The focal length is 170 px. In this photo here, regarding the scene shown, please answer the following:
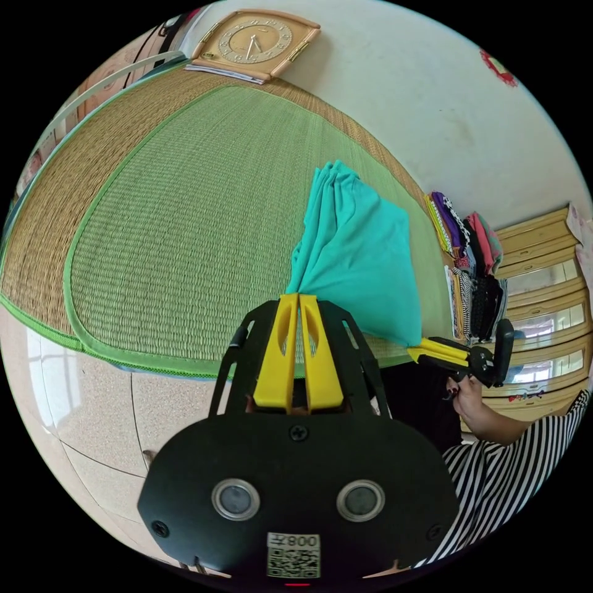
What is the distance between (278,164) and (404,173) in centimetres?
96.6

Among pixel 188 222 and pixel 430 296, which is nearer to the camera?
pixel 188 222

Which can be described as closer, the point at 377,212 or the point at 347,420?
the point at 347,420

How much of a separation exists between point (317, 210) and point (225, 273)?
20.4cm

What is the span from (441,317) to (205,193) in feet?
2.945

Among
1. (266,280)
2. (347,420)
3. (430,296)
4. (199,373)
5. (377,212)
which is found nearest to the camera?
(347,420)

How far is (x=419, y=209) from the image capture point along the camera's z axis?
734mm

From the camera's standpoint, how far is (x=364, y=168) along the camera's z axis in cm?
46.7

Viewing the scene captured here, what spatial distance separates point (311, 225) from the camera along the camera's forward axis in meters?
0.278

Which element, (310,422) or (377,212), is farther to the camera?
(377,212)

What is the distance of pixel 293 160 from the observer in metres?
0.300

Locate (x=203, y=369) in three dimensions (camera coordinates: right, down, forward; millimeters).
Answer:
(-106, 75, 167)

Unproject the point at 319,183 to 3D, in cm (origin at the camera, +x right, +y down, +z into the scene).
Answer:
(4.1, -24.8, 31.2)

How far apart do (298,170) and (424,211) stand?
93.9 centimetres

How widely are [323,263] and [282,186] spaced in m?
0.163

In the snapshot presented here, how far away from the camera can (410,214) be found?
60.5cm

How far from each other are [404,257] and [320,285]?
0.307 metres

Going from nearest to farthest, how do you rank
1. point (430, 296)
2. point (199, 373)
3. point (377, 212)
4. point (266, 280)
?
point (199, 373), point (266, 280), point (377, 212), point (430, 296)

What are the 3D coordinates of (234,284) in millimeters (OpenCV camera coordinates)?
(-80, -21, 205)

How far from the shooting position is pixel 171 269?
0.166 meters

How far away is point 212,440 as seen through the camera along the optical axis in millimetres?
42

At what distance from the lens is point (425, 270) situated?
0.565 m

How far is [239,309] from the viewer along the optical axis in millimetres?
202
